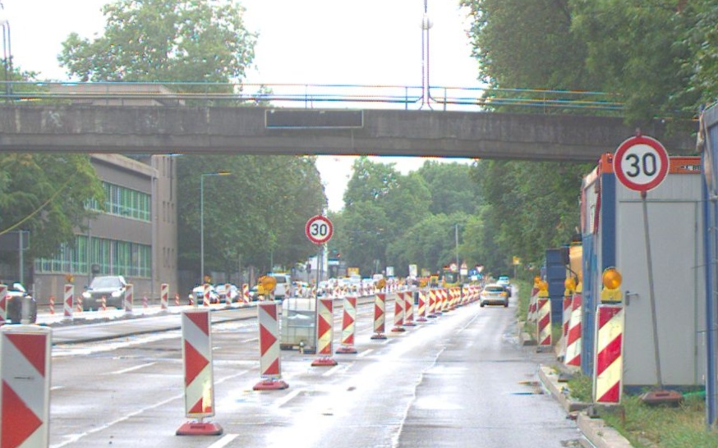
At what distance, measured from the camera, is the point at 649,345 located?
29.5 meters

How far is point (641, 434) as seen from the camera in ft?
84.4

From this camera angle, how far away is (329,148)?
197 ft

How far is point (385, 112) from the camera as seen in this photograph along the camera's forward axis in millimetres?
70367

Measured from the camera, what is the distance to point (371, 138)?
233 ft

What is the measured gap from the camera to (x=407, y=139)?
7084cm

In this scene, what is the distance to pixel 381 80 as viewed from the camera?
71.1 metres
